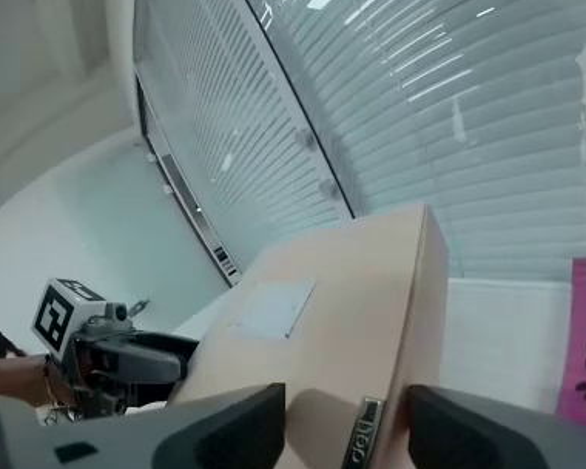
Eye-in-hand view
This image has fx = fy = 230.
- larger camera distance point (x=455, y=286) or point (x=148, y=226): point (x=148, y=226)
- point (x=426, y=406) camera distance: 6.7 centimeters
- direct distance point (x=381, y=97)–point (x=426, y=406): 35.0 centimeters
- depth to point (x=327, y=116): 38.3 centimeters
